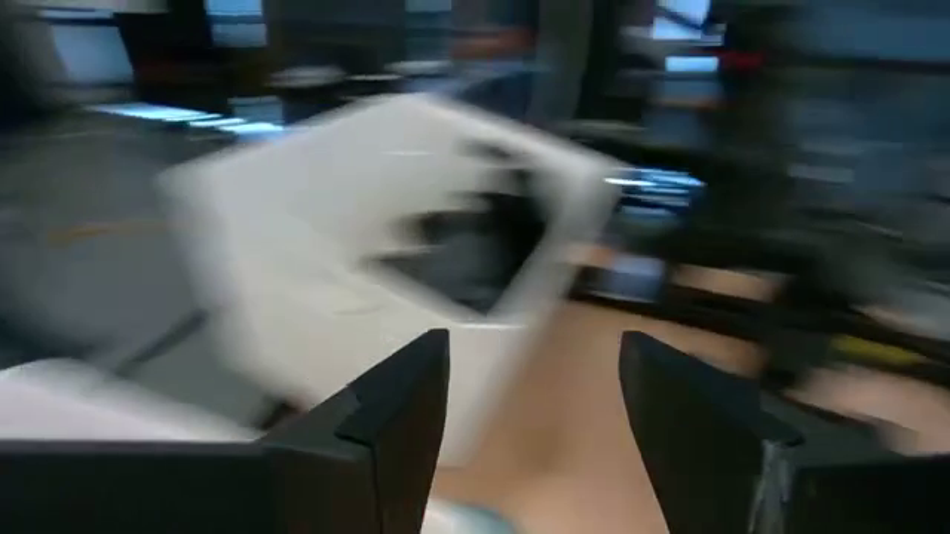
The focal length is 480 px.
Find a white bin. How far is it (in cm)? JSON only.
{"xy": [288, 205], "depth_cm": 48.5}
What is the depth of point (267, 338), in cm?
47.3
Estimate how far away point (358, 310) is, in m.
0.373
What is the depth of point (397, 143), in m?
0.630
